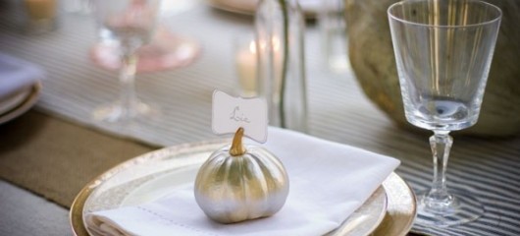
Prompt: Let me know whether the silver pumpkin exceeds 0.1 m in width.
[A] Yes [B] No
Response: B

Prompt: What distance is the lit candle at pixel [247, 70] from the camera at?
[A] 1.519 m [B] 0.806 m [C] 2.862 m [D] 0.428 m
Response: A

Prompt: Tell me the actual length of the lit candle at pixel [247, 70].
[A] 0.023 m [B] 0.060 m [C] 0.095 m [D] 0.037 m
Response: B

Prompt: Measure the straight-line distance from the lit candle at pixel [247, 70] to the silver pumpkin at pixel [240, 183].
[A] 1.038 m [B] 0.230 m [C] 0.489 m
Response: C

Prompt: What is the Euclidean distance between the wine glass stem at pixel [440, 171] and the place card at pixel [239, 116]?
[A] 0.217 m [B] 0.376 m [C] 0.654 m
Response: A

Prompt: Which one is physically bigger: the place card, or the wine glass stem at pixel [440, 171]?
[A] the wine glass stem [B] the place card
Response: A

